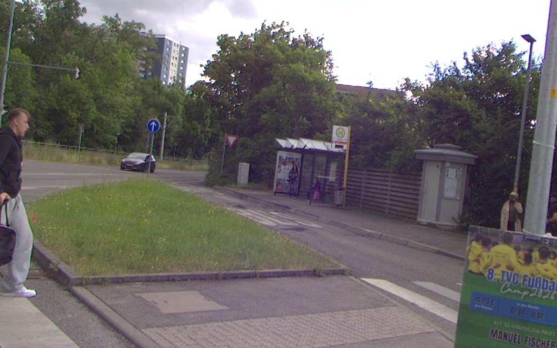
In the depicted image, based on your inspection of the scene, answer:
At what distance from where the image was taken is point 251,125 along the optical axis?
121 feet

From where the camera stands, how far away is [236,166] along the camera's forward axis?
34.2 m

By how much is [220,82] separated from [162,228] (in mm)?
34269

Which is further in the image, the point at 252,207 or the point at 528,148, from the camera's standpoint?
the point at 252,207

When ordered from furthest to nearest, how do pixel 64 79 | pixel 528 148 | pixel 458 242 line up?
pixel 64 79 → pixel 528 148 → pixel 458 242

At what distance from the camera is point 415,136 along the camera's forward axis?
22.1 m

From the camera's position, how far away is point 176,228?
9997 mm

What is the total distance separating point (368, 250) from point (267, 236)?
284cm

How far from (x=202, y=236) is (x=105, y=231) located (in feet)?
5.19

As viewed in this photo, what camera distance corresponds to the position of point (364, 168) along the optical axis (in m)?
23.0

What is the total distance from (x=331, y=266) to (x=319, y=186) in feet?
53.9

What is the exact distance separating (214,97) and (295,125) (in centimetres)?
1001

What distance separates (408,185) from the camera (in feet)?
65.2

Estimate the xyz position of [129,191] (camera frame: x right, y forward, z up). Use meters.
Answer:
(-4.46, 16.65, -0.51)

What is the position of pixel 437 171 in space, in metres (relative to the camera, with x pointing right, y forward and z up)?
(5.37, 17.69, 0.10)

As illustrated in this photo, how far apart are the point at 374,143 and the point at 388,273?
14.5 metres

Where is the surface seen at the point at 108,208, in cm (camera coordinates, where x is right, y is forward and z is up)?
(-346, 1132, -68)

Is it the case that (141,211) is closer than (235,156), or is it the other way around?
(141,211)

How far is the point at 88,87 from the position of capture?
76263mm

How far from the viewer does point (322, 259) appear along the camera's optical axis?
8.76 metres

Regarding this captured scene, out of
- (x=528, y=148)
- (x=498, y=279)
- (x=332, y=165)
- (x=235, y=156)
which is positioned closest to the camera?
(x=498, y=279)

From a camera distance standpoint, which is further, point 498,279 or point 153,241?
point 498,279

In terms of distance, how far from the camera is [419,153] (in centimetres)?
1799
